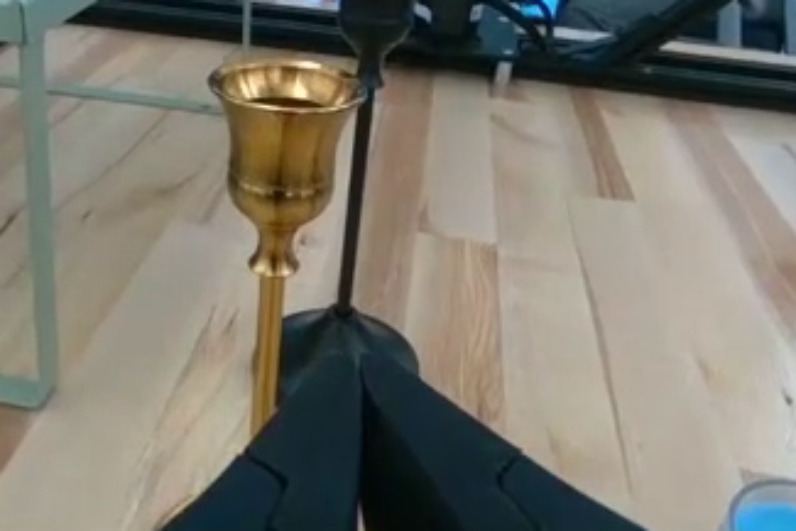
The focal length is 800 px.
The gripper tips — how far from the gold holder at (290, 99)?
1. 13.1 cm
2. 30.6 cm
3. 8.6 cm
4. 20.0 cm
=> 3
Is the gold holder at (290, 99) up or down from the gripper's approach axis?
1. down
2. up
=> 2
